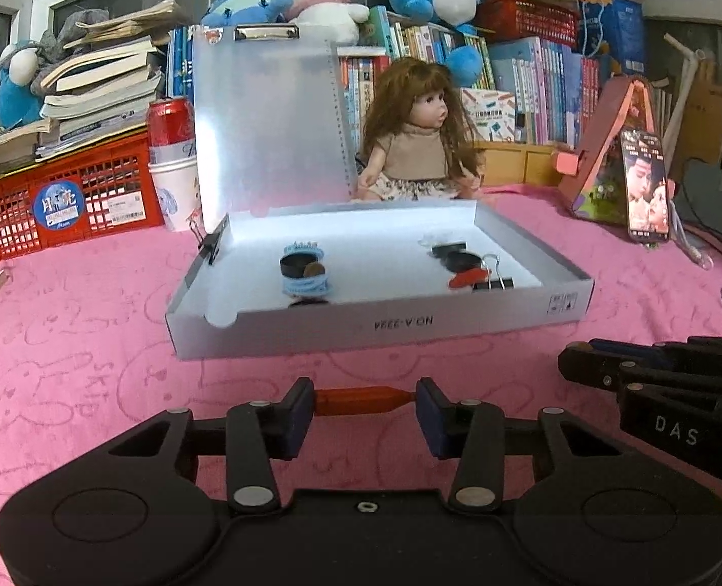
How far off is the white box seen at 380,326 from whoever took this picture? A rough figure will do.
Around 0.23 m.
What's the depth to the cup seen at 176,191? A rough figure will do.
Around 0.45 m.
Is the doll seen at 420,144 less than 1 m out from the lens? Reply YES or NO.
YES.
Distance of point 97,327 from the lens? A rough figure will do.
Around 0.26 m.
What's the distance between the red basket seen at 65,199 and the cup seen at 176,191? A rough figure will do.
Around 0.22 m.
What depth does the camera see the red basket seen at 65,199 at? A rough figure will do.
Around 0.45 m.
What's the depth of the stand seen at 599,196 in this frame? A rough figure will do.
Around 0.49 m.
